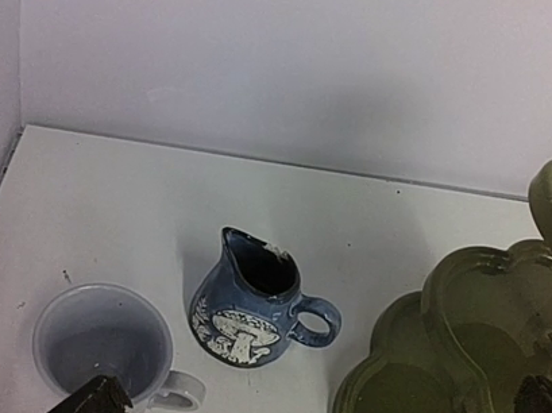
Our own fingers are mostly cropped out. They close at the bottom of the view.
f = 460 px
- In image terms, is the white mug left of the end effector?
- Yep
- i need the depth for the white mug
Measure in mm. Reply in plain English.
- Seen from the camera, the white mug lies at a depth of 280 millimetres.
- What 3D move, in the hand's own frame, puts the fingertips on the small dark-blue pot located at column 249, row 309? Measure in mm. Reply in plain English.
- Measured from the fingertips in the end effector's frame, the small dark-blue pot located at column 249, row 309 lies 55 millimetres to the left, 145 millimetres down and 191 millimetres forward.
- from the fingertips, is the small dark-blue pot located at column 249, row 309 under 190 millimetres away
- Nope
